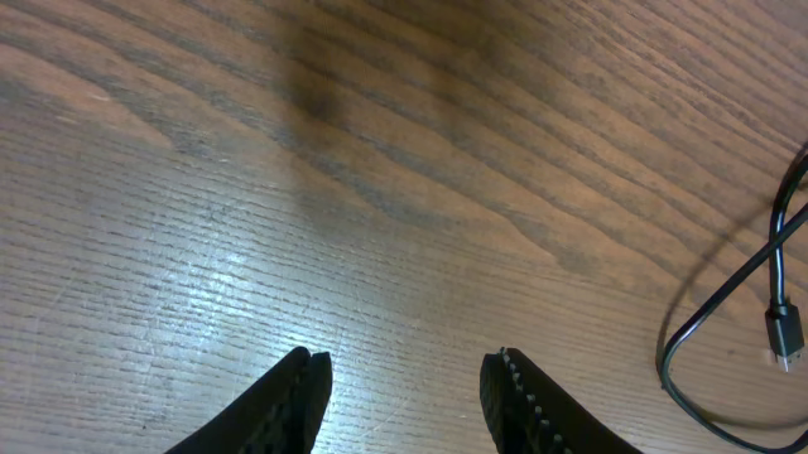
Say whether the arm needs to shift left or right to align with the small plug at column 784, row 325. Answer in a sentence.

The answer is right.

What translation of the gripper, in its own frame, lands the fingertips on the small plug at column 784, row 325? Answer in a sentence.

Go 20.8 cm to the right, 7.5 cm down and 10.7 cm forward.

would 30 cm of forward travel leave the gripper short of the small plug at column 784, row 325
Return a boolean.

False

